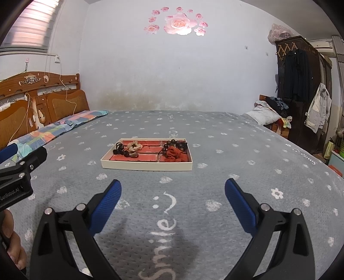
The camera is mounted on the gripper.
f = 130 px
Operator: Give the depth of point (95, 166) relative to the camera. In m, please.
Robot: 0.442 m
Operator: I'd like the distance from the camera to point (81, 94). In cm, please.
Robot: 143.9 cm
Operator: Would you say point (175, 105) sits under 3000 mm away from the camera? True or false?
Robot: true
